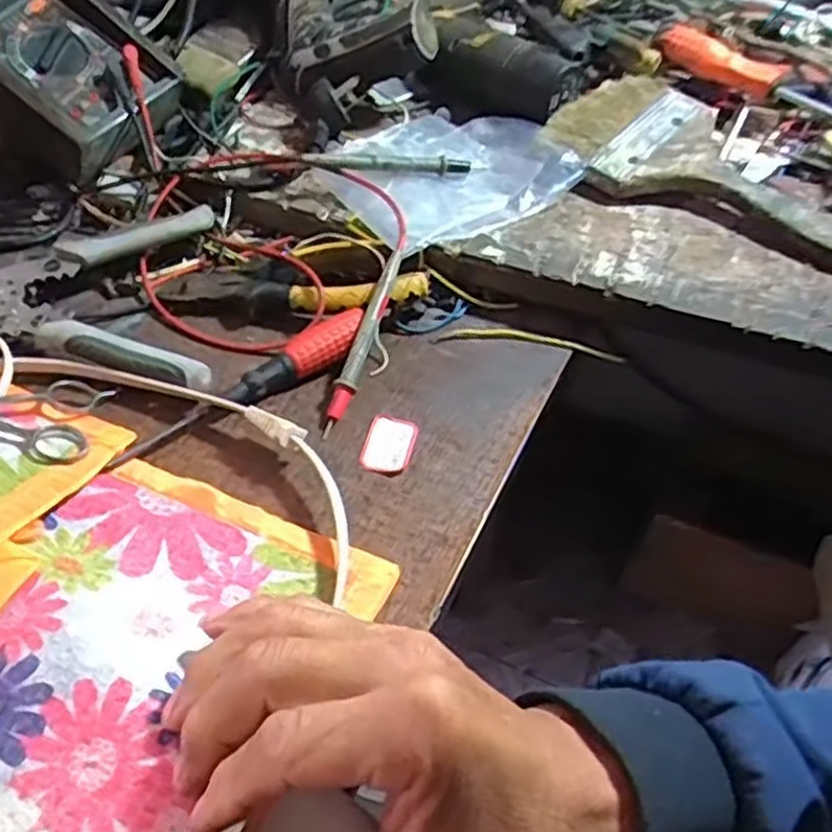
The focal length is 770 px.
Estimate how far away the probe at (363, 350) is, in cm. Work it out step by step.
Endpoints: (403, 249), (323, 437)
True span ≈ 11.4 cm
Span in the image = sqrt((403 - 323)^2 + (437 - 249)^2) = 204 px
Distance from the camera = focal length * true span / span in the image = 770 * 11.4 / 204 = 43.0 cm
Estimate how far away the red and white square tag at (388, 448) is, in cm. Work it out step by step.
Endpoints: (397, 418), (379, 473)
True span ≈ 3.0 cm
Span in the image = sqrt((397 - 379)^2 + (473 - 418)^2) = 58 px
Distance from the camera = focal length * true span / span in the image = 770 * 3.0 / 58 = 39.8 cm
